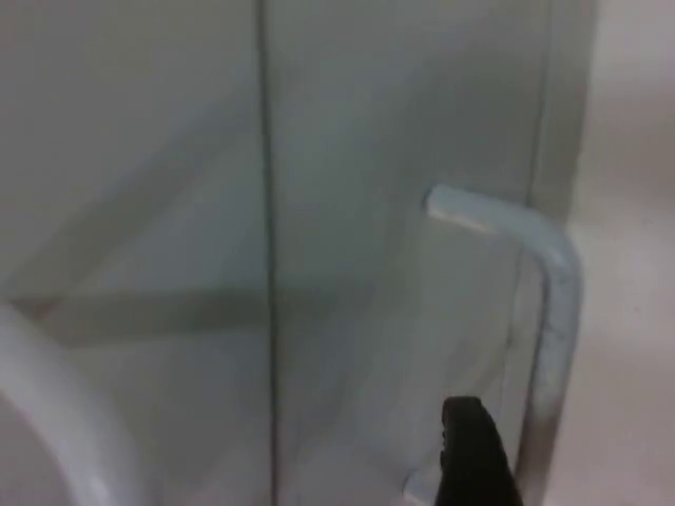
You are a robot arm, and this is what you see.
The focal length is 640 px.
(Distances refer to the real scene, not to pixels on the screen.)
distance from point (513, 212) to point (583, 420)? Round it. Reply in plain English.
=> 7 centimetres or so.
So how far away from us is point (647, 150) in this picture? Round it. Reply in plain English.
=> It's about 14 centimetres away.
How far is point (513, 212) from me, looking through this camera? Round it. Reply in plain English.
=> It's 12 centimetres away.
